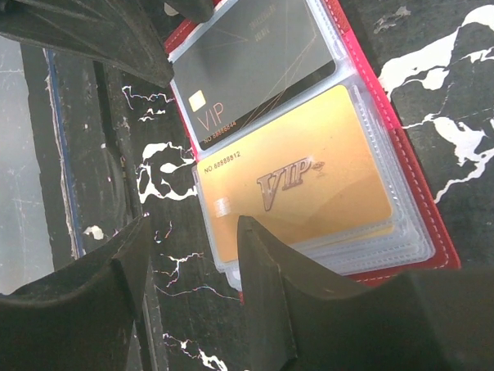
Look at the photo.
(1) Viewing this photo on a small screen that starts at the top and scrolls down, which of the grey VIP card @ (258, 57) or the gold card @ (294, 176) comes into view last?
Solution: the gold card
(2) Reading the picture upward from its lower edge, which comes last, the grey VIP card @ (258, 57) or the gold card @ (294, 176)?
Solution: the grey VIP card
